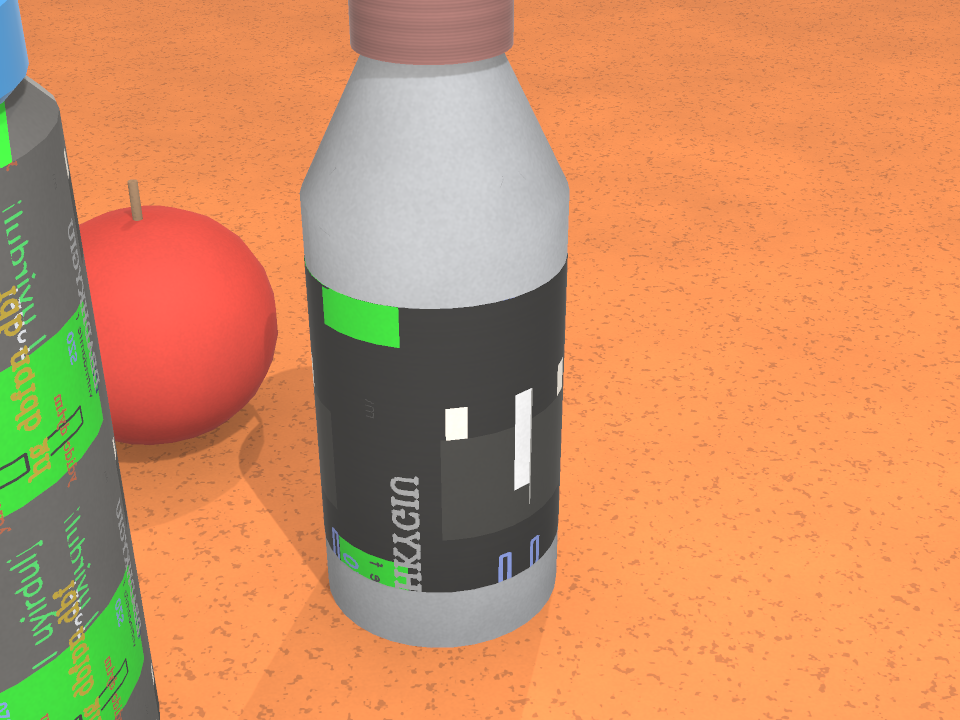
The camera is separated from the bottle at pixel (437, 328) by 0.231m.
Judging by eye, the surface at (543, 319) is 0.242m from the camera.
The camera's distance to the surface at (535, 25) comes out to 0.728m.
